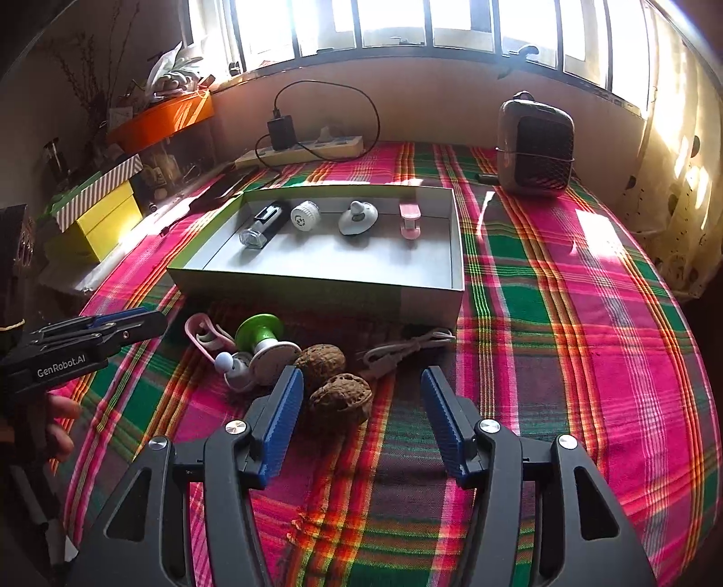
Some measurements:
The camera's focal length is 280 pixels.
Query: Tell me how far into the scene the power strip @ (301, 151) sits, measured from the camera. I need it in centimetres.
Result: 45.0 cm
Query: I want to know how far the black charger @ (280, 131) is from the camera. I need it in centimetres.
Result: 44.7 cm
Query: What depth would a depth sensor at the camera report for the pink loop clip @ (204, 334) (centimetres)?
Result: 18.1 cm
